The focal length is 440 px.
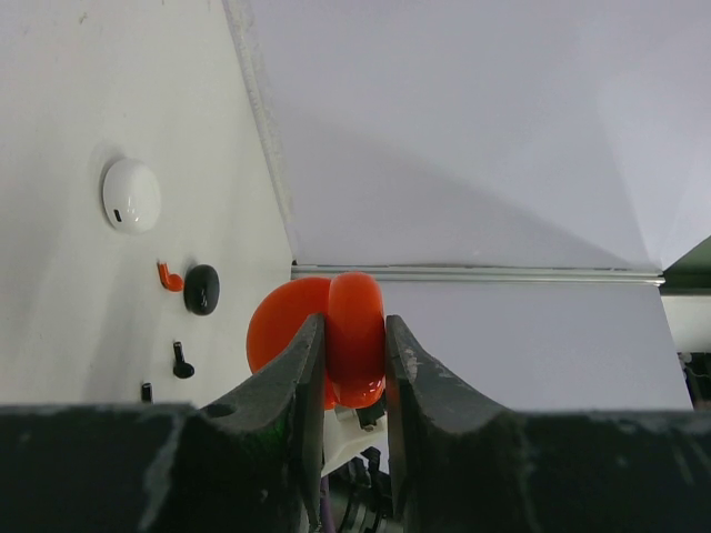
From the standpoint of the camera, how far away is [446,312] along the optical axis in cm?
105.1

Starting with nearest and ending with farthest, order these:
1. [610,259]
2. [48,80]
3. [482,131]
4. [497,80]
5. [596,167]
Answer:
[48,80]
[497,80]
[482,131]
[596,167]
[610,259]

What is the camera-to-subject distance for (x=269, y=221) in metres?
0.779

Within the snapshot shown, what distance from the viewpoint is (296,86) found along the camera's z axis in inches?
23.80

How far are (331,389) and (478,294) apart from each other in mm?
974

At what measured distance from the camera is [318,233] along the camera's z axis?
961 mm

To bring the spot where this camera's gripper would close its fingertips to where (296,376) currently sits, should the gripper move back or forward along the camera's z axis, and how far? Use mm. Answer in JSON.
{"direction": "back", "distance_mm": 58}

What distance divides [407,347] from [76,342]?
219 millimetres

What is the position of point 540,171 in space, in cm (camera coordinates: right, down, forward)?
(31.5, -16.7, 76.3)

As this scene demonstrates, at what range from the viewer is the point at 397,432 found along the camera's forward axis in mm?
111

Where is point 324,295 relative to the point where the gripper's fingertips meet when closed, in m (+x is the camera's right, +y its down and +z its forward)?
(-0.012, -0.008, 0.015)

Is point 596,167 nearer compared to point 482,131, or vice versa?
point 482,131

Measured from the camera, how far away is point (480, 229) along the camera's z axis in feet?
3.078

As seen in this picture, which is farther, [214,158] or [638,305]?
[638,305]

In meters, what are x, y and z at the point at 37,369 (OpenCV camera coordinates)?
(-0.162, 0.051, 0.213)

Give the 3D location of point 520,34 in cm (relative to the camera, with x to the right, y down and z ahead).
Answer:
(19.4, -28.4, 52.7)

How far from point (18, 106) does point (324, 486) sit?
0.838 ft

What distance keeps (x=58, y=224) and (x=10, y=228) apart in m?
0.031

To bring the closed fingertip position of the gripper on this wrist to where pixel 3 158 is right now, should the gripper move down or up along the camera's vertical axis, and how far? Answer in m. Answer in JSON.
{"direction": "up", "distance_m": 0.067}

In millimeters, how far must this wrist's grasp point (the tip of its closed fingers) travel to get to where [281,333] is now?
30

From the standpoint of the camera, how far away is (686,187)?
79.7cm

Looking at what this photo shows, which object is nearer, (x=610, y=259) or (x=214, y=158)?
(x=214, y=158)

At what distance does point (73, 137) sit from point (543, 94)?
23.10 inches

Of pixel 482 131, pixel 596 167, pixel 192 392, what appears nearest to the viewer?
pixel 192 392

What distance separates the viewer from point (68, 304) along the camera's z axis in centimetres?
23.5

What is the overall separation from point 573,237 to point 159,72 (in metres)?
0.887

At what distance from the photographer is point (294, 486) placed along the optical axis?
78mm
